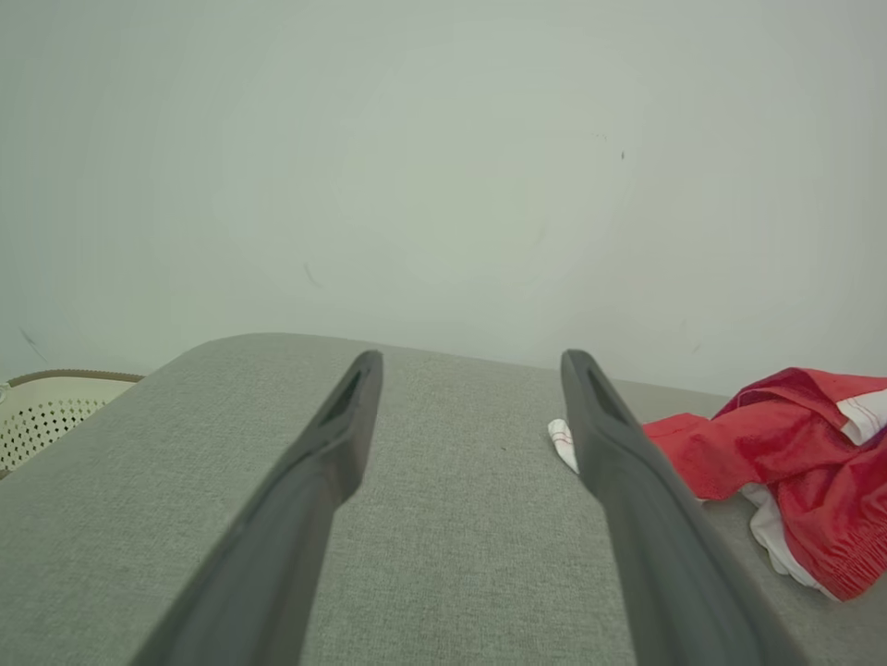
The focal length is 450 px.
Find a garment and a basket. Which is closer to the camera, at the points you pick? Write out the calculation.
Garment: at (857, 456), depth ≈ 24.5 cm
Basket: at (53, 399), depth ≈ 67.1 cm
Depths: 24.5 < 67.1
Closer: garment
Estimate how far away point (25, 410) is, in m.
0.660
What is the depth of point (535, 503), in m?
0.275
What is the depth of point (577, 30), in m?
0.506
